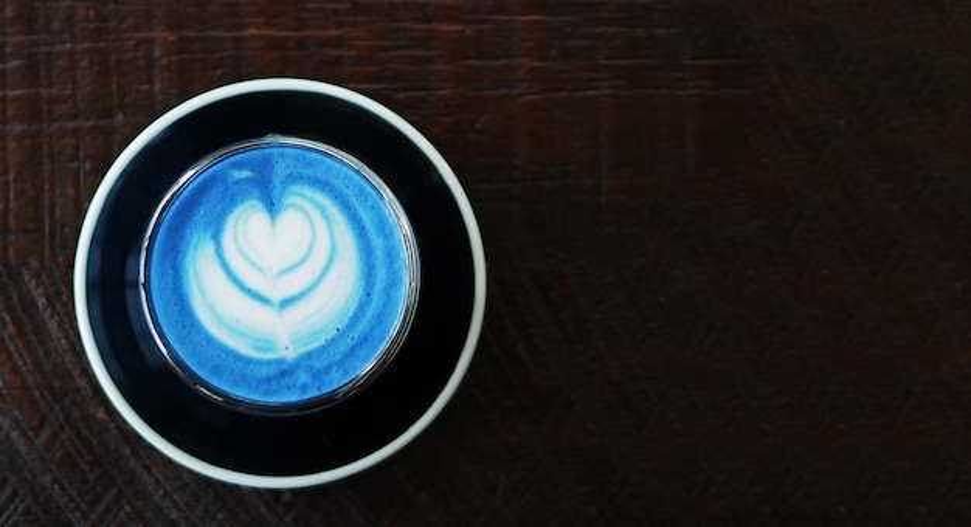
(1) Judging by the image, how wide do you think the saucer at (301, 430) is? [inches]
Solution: 5.3
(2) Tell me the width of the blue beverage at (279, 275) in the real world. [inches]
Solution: 3.4
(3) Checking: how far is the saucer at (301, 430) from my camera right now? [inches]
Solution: 20.5
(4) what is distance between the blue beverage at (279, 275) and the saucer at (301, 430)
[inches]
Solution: 2.0
